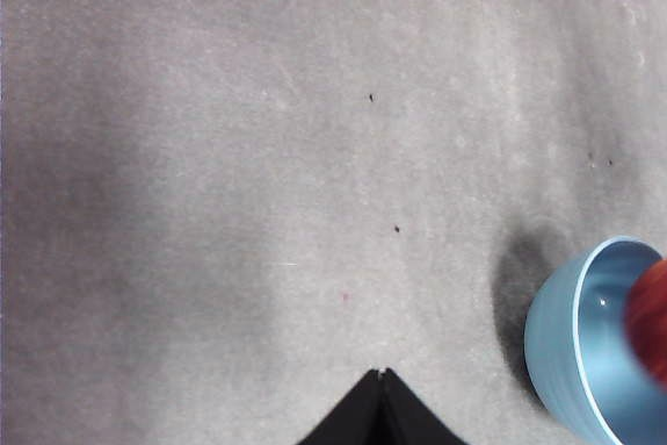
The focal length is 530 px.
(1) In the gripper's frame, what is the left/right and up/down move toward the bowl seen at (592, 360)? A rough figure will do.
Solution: Right: 13 cm and down: 9 cm
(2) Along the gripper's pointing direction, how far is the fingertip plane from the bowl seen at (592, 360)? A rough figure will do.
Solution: 19 cm
